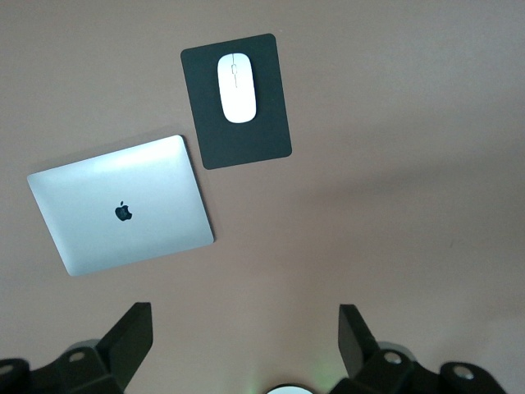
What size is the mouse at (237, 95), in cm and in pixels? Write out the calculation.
Real size ~ 11.3 cm
Edge pixels: (232, 54), (241, 122)
Apparent size = sqrt((241 - 232)**2 + (122 - 54)**2) = 69 px
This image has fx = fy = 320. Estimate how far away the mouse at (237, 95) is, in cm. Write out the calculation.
Depth = focal length * real size / apparent size = 320 * 11.3 / 69 = 52.4 cm
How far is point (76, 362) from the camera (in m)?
0.101
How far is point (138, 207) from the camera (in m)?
0.597
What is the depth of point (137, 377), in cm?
69.7
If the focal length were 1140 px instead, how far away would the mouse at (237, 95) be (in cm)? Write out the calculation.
Depth = focal length * real size / apparent size = 1140 * 11.3 / 69 = 186.7 cm
